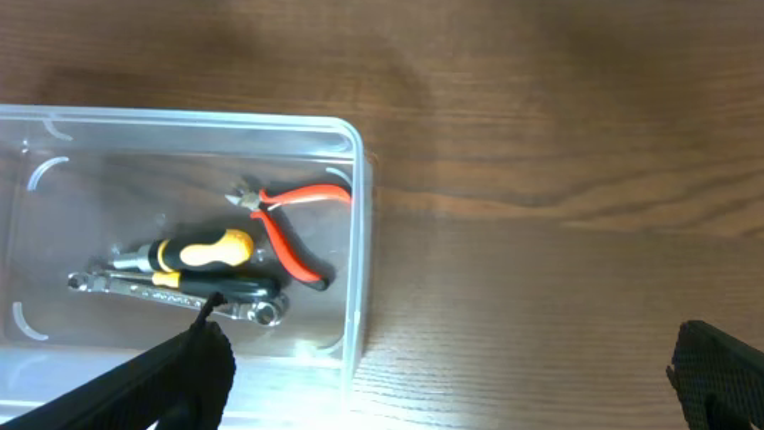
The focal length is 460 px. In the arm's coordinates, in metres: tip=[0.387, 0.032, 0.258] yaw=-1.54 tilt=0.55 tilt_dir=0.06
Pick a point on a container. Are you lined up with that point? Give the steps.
Container: pixel (118, 177)
Going straight down, the gripper lands at: (456, 277)
Offset right in the picture ≈ -0.276 m
Offset up in the picture ≈ 0.077 m
Picture right, in the arm's axes = (cos(yaw), sin(yaw)) = (cos(-1.54), sin(-1.54)) = (0.031, -1.000)
Picture up, in the arm's axes = (-sin(yaw), cos(yaw)) = (1.000, 0.031)
Move = offset right × picture right + offset up × picture up = -0.276 × (0.031, -1.000) + 0.077 × (1.000, 0.031) = (0.068, 0.278) m
Goal = tip + move = (0.387, 0.032) + (0.068, 0.278) = (0.455, 0.310) m
Length of the move = √(0.068² + 0.278²) = 0.286 m
Lined up (within 0.02 m)? 0.286 ≥ 0.02, so no
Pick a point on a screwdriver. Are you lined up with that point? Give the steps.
Screwdriver: pixel (216, 249)
Going straight down, the gripper lands at: (456, 277)
Offset right in the picture ≈ -0.177 m
Offset up in the picture ≈ 0.019 m
Picture right, in the arm's axes = (cos(yaw), sin(yaw)) = (cos(-1.54), sin(-1.54)) = (0.031, -1.000)
Picture up, in the arm's axes = (-sin(yaw), cos(yaw)) = (1.000, 0.031)
Move = offset right × picture right + offset up × picture up = -0.177 × (0.031, -1.000) + 0.019 × (1.000, 0.031) = (0.014, 0.178) m
Goal = tip + move = (0.387, 0.032) + (0.014, 0.178) = (0.401, 0.210) m
Length of the move = √(0.014² + 0.178²) = 0.179 m
Lined up (within 0.02 m)? 0.179 ≥ 0.02, so no
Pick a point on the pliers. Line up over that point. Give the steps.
Pliers: pixel (255, 200)
Going straight down, the gripper lands at: (456, 277)
Offset right in the picture ≈ -0.160 m
Offset up in the picture ≈ 0.059 m
Picture right, in the arm's axes = (cos(yaw), sin(yaw)) = (cos(-1.54), sin(-1.54)) = (0.031, -1.000)
Picture up, in the arm's axes = (-sin(yaw), cos(yaw)) = (1.000, 0.031)
Move = offset right × picture right + offset up × picture up = -0.160 × (0.031, -1.000) + 0.059 × (1.000, 0.031) = (0.054, 0.162) m
Goal = tip + move = (0.387, 0.032) + (0.054, 0.162) = (0.441, 0.194) m
Length of the move = √(0.054² + 0.162²) = 0.171 m
Lined up before the move (within 0.02 m)? 0.171 ≥ 0.02, so no
